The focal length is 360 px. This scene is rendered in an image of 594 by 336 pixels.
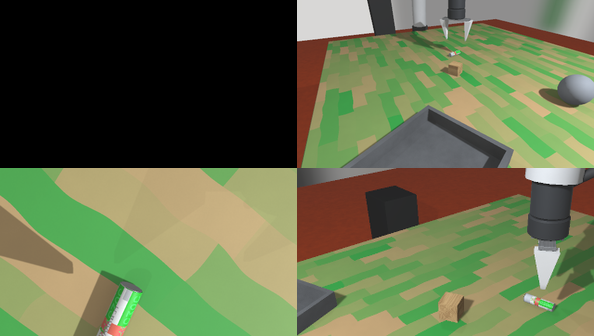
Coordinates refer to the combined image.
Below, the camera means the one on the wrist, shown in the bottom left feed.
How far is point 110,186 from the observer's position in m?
0.204

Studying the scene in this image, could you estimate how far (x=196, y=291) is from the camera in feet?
0.730

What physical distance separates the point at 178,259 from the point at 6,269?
103 millimetres

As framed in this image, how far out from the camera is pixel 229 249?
21.9cm

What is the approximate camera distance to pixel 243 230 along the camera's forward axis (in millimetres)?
217

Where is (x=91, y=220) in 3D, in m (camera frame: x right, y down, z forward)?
(-0.033, -0.018, 0.207)

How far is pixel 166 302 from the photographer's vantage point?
0.222 m

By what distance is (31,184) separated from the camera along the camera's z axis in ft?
0.656

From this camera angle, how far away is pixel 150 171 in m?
0.205

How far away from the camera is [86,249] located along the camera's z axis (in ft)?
0.691

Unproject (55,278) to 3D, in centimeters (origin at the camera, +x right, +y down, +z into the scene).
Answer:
(-5.6, 1.6, 21.3)

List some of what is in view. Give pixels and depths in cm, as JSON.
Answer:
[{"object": "battery", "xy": [115, 322], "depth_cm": 20.7}]
